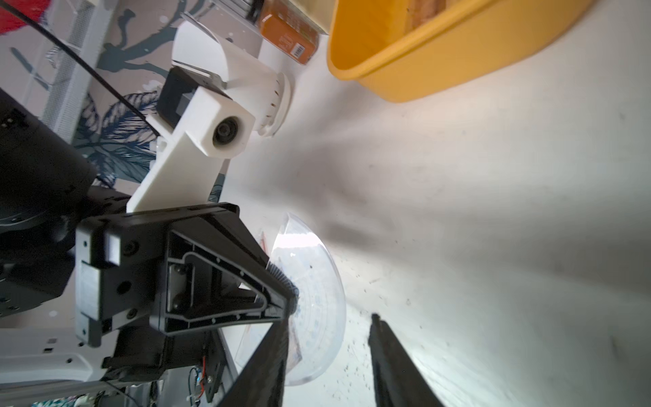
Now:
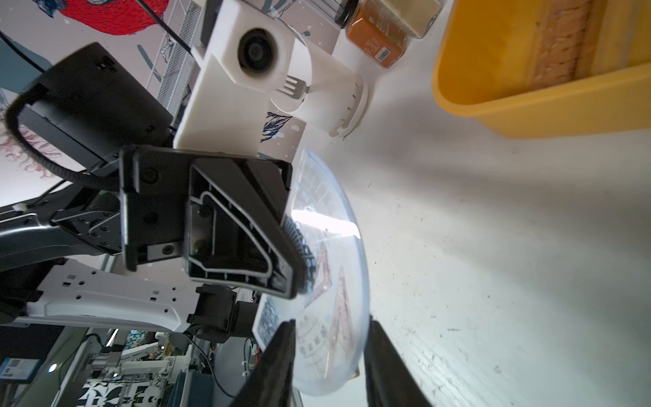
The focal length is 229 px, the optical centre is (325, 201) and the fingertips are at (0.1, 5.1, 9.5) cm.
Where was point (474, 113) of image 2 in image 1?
[359, 72]
